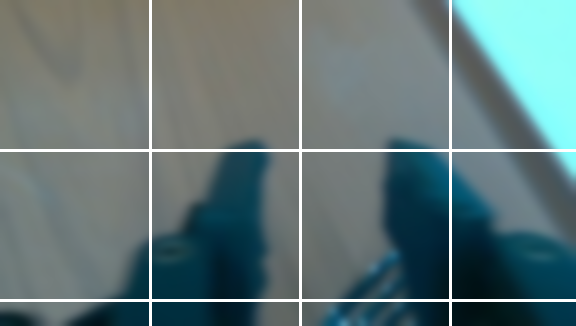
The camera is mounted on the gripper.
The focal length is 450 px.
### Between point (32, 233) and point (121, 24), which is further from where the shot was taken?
point (121, 24)

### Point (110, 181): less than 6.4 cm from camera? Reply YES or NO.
NO

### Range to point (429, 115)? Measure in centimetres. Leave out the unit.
17.6

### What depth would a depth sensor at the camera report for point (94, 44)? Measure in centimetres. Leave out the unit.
18.1

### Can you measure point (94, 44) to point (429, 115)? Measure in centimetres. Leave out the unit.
13.7

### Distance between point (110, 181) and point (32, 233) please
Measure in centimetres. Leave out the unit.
3.0

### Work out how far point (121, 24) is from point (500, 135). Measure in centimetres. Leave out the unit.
15.8

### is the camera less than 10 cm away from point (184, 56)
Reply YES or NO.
NO

